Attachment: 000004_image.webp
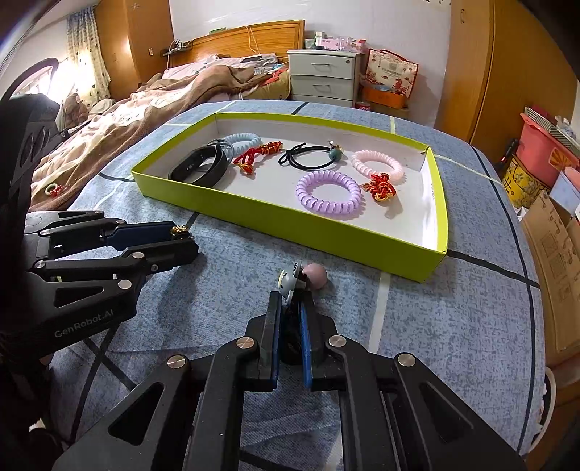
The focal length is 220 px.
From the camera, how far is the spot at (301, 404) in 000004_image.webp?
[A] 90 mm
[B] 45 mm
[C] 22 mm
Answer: [A] 90 mm
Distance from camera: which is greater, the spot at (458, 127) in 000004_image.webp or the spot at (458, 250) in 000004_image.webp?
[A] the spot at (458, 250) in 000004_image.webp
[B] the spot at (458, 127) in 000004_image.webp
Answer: [B] the spot at (458, 127) in 000004_image.webp
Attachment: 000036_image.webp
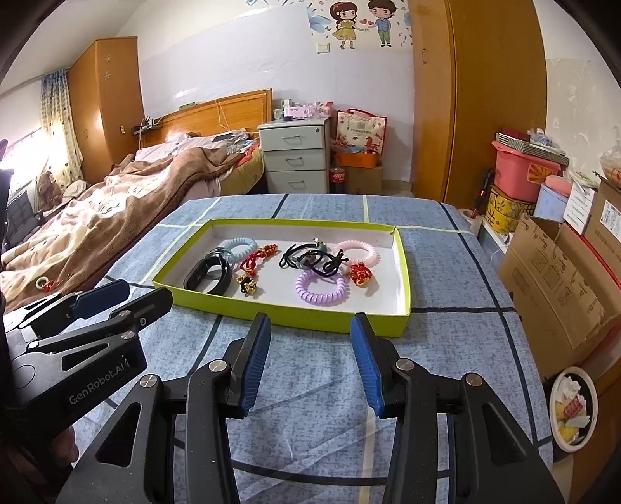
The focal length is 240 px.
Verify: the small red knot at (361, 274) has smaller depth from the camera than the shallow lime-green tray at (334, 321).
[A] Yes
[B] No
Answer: [B] No
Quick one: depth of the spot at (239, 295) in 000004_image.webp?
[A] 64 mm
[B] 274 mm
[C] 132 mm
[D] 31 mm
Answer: [C] 132 mm
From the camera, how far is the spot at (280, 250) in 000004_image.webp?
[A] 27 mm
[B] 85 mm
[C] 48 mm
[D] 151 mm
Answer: [D] 151 mm
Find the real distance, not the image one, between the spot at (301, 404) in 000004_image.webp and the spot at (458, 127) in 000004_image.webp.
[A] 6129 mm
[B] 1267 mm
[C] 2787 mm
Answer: [B] 1267 mm
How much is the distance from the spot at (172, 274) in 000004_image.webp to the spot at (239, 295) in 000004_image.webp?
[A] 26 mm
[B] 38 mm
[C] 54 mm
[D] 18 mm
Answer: [C] 54 mm
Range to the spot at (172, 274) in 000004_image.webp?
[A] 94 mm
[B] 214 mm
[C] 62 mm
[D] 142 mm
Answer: [D] 142 mm
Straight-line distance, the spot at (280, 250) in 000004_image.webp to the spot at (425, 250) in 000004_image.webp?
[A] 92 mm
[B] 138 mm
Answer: [A] 92 mm
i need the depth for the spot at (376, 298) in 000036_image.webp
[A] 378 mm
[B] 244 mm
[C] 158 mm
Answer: [B] 244 mm
